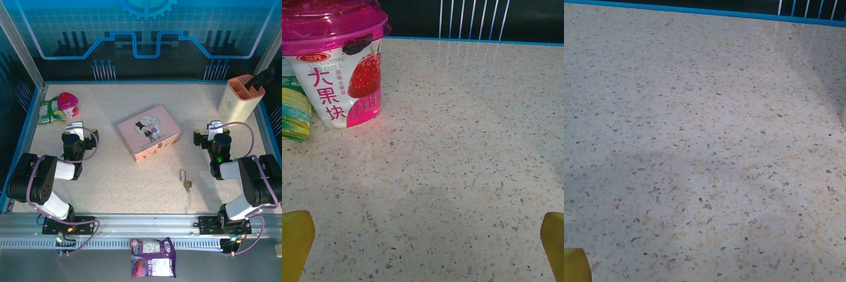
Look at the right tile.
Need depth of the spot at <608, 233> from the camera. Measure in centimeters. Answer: approximately 19.1 centimeters
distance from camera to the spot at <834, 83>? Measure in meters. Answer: approximately 0.301 meters
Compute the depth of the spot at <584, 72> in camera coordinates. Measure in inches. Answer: approximately 12.1 inches
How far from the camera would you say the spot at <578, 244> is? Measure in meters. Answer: approximately 0.187 meters
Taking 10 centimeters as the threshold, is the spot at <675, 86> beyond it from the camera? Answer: yes
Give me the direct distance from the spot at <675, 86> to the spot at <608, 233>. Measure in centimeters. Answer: approximately 14.8 centimeters
